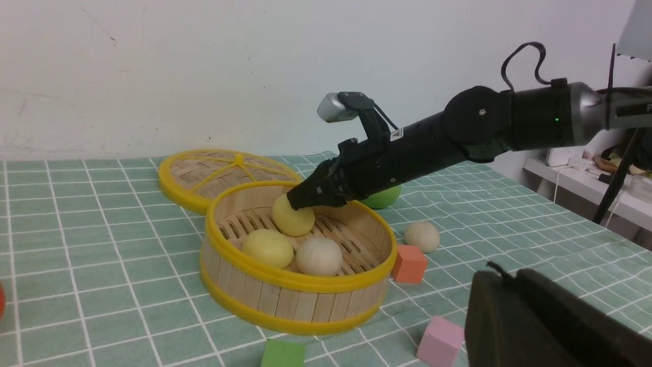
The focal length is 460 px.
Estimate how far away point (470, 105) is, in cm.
43.8
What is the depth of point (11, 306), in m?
0.40
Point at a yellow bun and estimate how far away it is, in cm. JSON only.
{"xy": [295, 220], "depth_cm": 56.2}
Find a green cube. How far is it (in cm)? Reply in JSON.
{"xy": [281, 349], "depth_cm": 38.3}
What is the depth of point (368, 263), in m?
0.54
